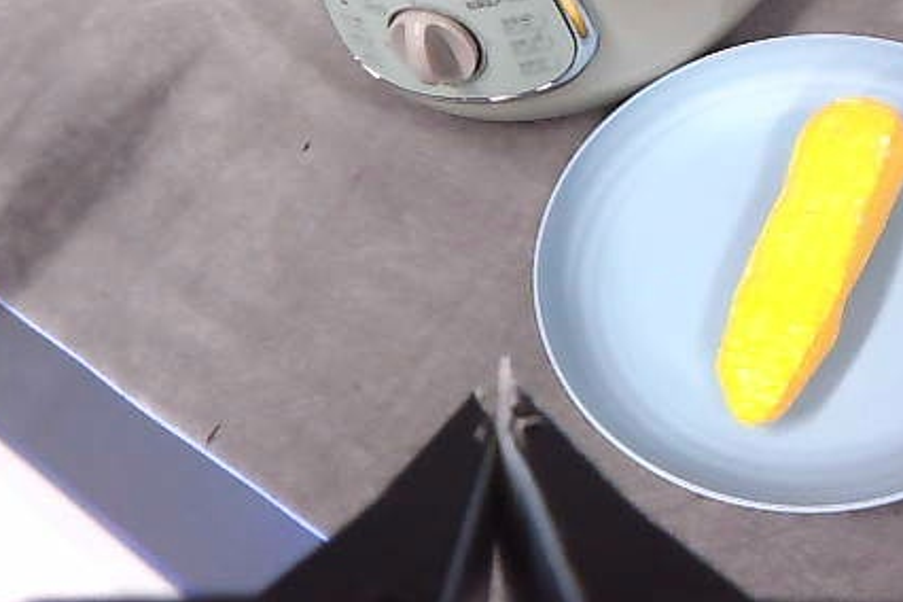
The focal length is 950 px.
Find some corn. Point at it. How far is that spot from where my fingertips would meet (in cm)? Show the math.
Where the fingertips would meet: pixel (499, 414), depth: about 13.4 cm
Corn: pixel (853, 149), depth: about 35.3 cm
Forward = object depth - fingertip depth = 35.3 - 13.4 = 21.9 cm
Right of the fingertips: about 13.0 cm
Down from the fingertips: about -5.6 cm
Straight-line distance = sqrt(forward^2 + right^2 + down^2) = sqrt(21.9^2 + 13.0^2 + (-5.6)^2) = 26.1 cm
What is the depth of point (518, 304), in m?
0.415
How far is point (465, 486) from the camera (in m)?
0.100
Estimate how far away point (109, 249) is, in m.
0.518
